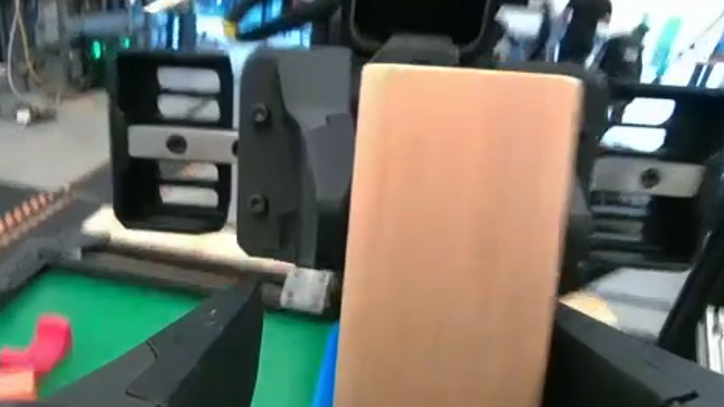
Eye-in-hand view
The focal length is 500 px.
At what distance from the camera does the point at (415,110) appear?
~7.0 cm
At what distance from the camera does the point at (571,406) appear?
~7.7 cm
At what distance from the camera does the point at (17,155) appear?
~277.1 cm
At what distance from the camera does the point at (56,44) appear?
~382.9 cm
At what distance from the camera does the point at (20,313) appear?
~48.1 cm
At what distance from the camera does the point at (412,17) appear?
~16.6 cm
